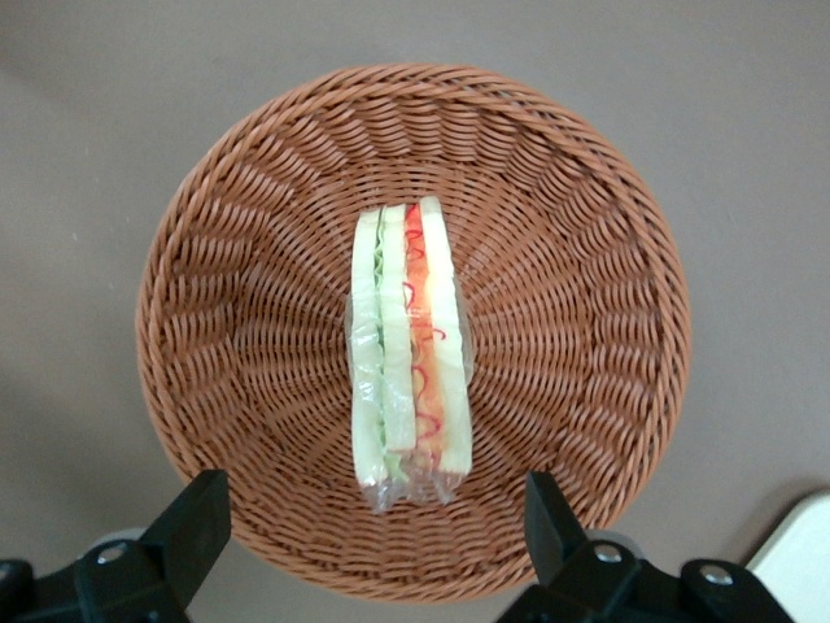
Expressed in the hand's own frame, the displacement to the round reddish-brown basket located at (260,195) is 0.074 m to the left, 0.100 m up and 0.132 m forward.
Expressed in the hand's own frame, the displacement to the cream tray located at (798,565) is 0.268 m to the right, 0.141 m down and 0.151 m forward.
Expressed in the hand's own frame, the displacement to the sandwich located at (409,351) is 0.008 m to the right, 0.028 m up and 0.062 m forward.
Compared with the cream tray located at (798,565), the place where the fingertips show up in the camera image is higher.
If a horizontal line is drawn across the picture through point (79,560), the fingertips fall above it.
